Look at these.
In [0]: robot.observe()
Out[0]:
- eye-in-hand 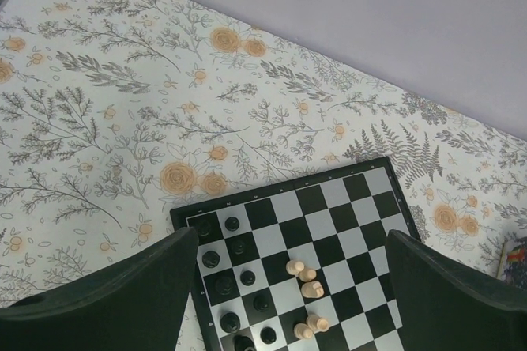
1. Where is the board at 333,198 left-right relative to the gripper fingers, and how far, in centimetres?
right 4 cm
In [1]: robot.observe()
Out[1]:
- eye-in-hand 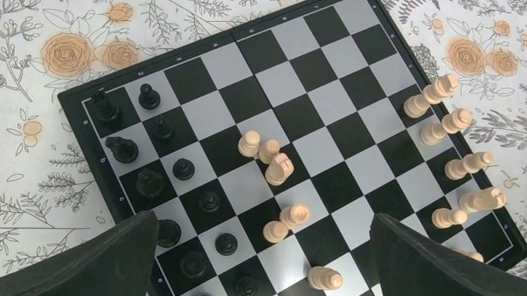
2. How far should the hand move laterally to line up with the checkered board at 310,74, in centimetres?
right 3 cm
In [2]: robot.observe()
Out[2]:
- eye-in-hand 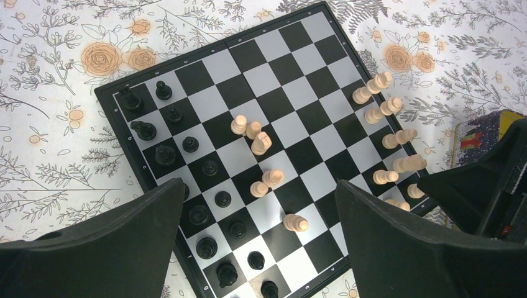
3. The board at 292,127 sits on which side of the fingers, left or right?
right
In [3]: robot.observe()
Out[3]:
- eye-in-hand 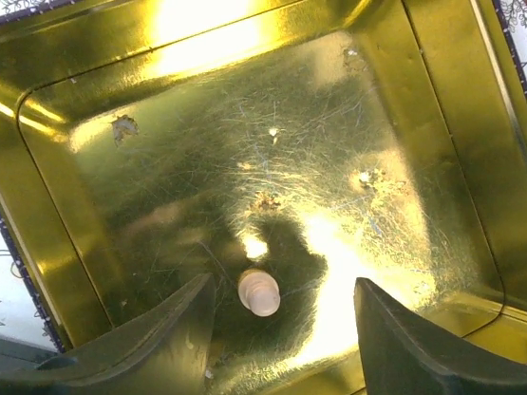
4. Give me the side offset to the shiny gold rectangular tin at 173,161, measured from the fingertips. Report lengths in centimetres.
left 5 cm
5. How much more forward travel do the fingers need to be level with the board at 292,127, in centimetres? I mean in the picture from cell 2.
12 cm
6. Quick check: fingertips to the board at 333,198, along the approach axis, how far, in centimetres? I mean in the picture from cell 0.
18 cm
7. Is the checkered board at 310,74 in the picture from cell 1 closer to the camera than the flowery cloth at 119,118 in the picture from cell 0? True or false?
true
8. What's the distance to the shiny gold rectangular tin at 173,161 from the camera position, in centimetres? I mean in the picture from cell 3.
17 cm
